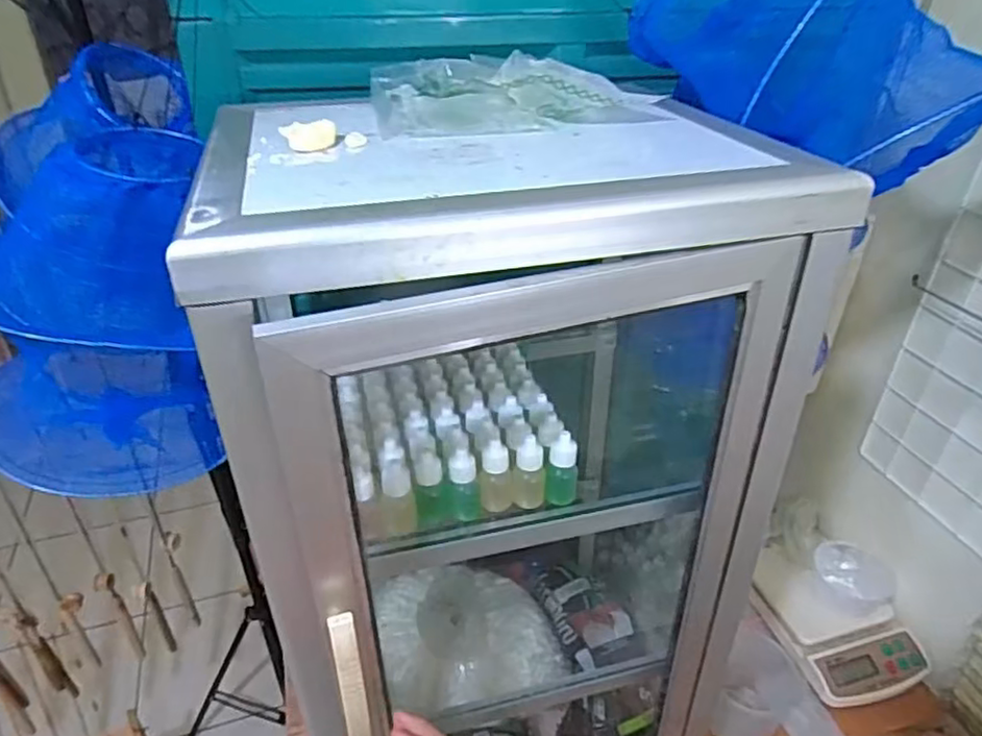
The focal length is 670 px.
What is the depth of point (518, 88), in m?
0.47
